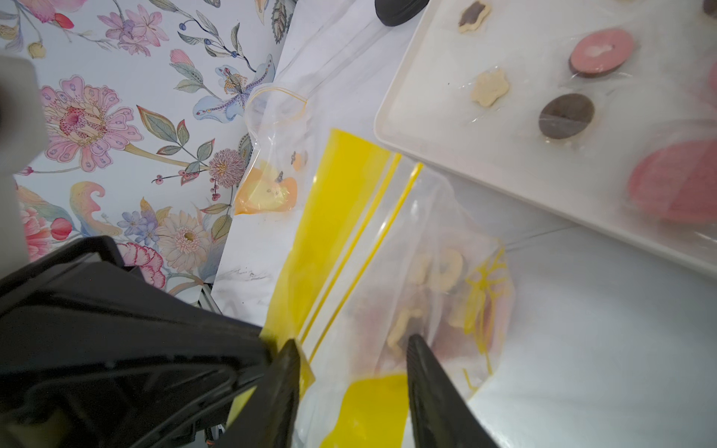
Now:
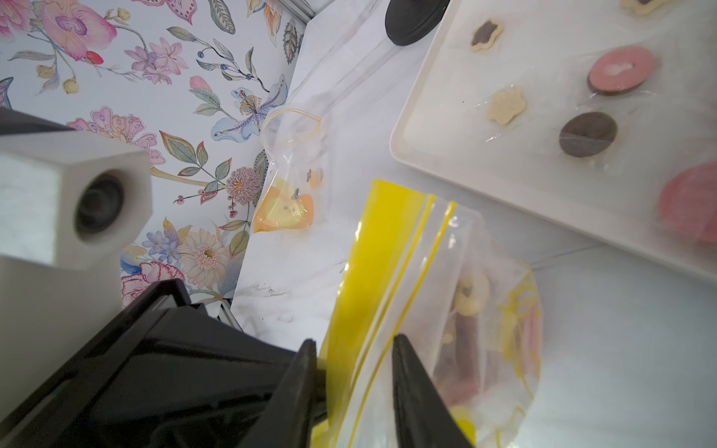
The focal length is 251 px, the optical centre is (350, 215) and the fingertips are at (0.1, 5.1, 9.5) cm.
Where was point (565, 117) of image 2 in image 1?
[545, 99]
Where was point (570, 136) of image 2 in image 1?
[549, 118]
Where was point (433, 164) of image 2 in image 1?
[418, 147]
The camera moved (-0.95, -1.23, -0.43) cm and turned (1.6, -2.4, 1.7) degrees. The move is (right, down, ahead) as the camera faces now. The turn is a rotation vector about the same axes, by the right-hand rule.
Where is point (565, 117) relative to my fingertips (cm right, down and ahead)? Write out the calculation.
Match in image 1: (545, 99)
Lens distortion: small
Without the rotation = (545, 99) rotated by (-1.6, 2.4, -1.7) degrees = (556, 98)
Disparity in y = 98 - 117 = -19 px
Pixels from centre = 98 - 215 = -117 px
Depth = (focal length * move down - pixels from centre * move ahead) / disparity = (251 * (-1.23) - (-117) * (-0.43)) / (-19) = (-308.73 - 50.31) / (-19) = -359.04 / (-19) = 18.9 cm
Right of the camera ~ 16.2 cm
Down from the camera ~ -6.8 cm
From the fingertips = (right, down, depth) - fingertips = (16.2, -6.8, 18.9) - (0.1, 5.1, 9.5) = (16.1, -11.9, 9.4) cm
If I closed now, would that point be between the fingertips? no
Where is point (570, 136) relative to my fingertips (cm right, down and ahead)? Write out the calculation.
Match in image 1: (549, 118)
Lens distortion: small
Without the rotation = (549, 118) rotated by (-1.6, 2.4, -1.7) degrees = (561, 117)
Disparity in y = 117 - 136 = -19 px
Pixels from centre = 117 - 215 = -98 px
Depth = (focal length * move down - pixels from centre * move ahead) / disparity = (251 * (-1.23) - (-98) * (-0.43)) / (-19) = (-308.73 - 42.14) / (-19) = -350.87 / (-19) = 18.5 cm
Right of the camera ~ 16.3 cm
Down from the camera ~ -5.4 cm
From the fingertips = (right, down, depth) - fingertips = (16.3, -5.4, 18.5) - (0.1, 5.1, 9.5) = (16.2, -10.5, 9.0) cm
If I closed now, would that point be between the fingertips? no
